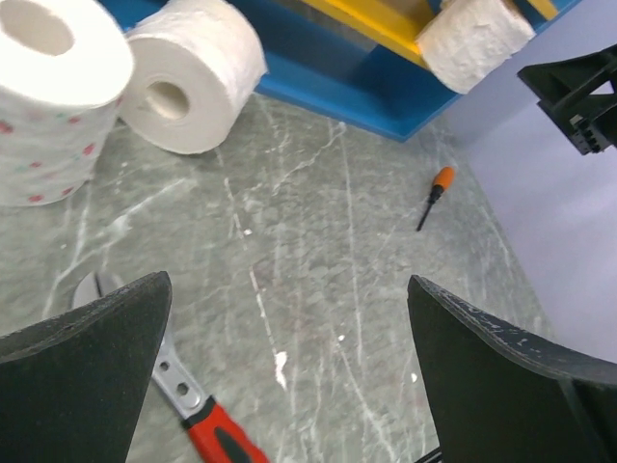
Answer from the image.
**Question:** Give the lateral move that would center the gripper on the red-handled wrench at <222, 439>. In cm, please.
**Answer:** 5.2 cm to the left.

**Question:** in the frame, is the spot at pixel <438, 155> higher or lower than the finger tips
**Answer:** Higher.

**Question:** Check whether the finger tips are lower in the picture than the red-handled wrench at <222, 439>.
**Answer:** No.

